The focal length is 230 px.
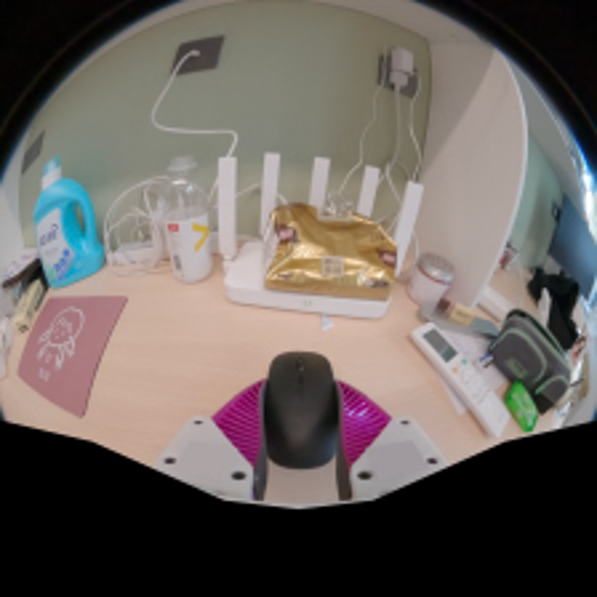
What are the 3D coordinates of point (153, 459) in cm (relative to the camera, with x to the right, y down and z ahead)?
(-13.1, 14.6, 13.6)

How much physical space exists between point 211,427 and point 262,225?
330 mm

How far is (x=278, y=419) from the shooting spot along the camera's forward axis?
0.382ft

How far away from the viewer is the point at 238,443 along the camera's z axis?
82 millimetres

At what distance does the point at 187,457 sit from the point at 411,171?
543 mm

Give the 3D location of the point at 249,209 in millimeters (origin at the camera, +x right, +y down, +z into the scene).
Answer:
(-93, -165, 408)

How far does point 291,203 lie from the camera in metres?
0.262

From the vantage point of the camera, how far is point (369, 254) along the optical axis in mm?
266

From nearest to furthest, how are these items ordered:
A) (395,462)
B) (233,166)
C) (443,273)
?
(395,462) < (233,166) < (443,273)

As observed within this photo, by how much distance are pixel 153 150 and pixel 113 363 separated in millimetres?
363

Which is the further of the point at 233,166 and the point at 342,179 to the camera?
the point at 342,179

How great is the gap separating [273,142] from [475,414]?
19.76 inches

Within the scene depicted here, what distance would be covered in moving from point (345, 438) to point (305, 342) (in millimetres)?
185

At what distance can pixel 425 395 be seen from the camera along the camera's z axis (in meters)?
0.221

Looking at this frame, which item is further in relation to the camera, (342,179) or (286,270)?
(342,179)

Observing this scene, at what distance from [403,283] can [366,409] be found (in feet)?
1.102

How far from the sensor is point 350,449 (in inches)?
3.12

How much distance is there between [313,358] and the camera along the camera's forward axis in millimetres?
158

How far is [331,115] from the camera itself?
31.7 cm

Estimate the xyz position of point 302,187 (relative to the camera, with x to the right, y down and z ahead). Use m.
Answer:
(0.007, -0.203, 0.399)

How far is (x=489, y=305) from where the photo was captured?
1.129 ft

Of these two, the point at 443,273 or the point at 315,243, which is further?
the point at 443,273

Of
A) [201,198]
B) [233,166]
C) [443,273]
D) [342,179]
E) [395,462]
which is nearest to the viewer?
[395,462]
